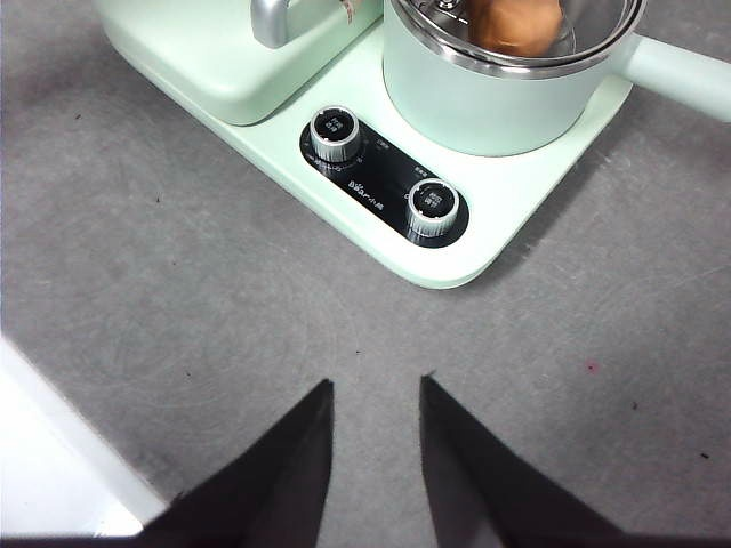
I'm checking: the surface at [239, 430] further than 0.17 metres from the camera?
Yep.
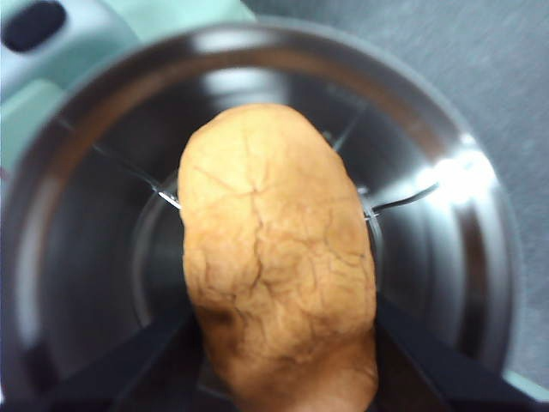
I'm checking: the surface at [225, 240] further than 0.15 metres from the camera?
Nope.
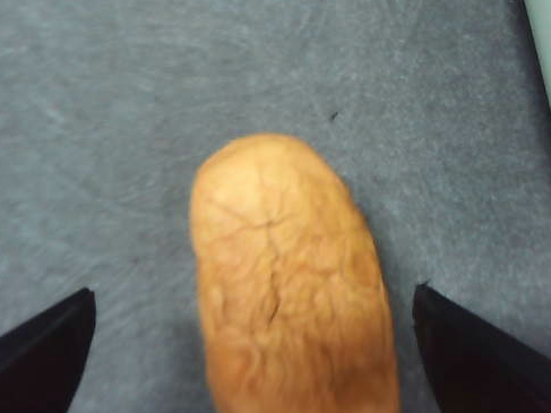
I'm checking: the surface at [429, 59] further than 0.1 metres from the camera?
Yep.
